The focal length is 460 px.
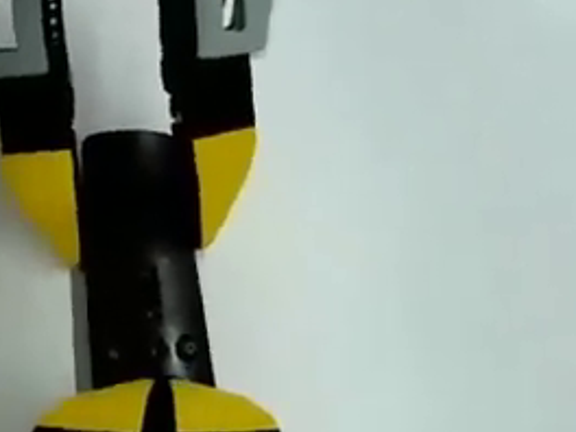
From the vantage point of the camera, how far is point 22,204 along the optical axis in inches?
5.25

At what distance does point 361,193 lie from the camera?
0.216m

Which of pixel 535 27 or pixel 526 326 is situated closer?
pixel 526 326

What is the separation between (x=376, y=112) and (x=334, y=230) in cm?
8.0

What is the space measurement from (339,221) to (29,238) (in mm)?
131

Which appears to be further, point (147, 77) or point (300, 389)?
point (147, 77)

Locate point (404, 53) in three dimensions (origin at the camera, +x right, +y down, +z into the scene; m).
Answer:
(0.081, -0.101, 0.281)

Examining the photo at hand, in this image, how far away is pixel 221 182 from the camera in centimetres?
15.7

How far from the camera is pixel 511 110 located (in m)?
0.292

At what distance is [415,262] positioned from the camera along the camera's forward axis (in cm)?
20.8

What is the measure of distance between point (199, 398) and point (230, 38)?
0.336ft

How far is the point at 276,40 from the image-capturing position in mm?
251

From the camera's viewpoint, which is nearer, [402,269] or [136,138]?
[136,138]

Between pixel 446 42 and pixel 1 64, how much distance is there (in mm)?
293

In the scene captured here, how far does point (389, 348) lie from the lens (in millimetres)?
185

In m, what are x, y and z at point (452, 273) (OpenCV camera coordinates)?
(0.081, 0.029, 0.212)

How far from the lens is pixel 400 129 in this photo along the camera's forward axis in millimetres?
245
